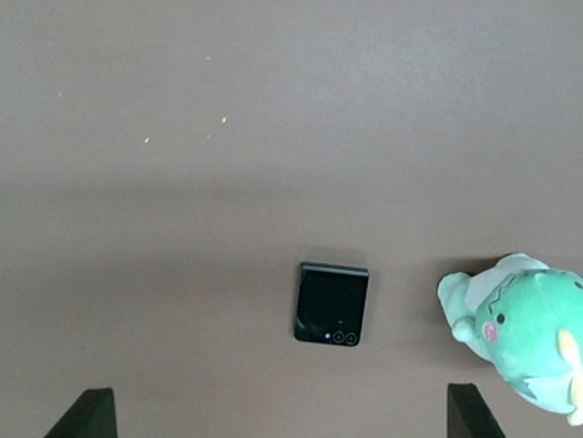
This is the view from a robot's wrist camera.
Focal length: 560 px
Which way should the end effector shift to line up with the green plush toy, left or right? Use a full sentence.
Measured against the claw, the green plush toy lies right.
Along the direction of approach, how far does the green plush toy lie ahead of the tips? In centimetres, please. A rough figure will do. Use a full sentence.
Projected onto the approach axis, the distance from the fingertips to the green plush toy comes to 26 cm.
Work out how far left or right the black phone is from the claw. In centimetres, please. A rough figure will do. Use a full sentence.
The lateral move that lines the hand up with the black phone is 3 cm right.
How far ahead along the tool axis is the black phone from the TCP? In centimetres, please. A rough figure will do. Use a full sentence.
Projected onto the approach axis, the distance from the fingertips to the black phone comes to 42 cm.
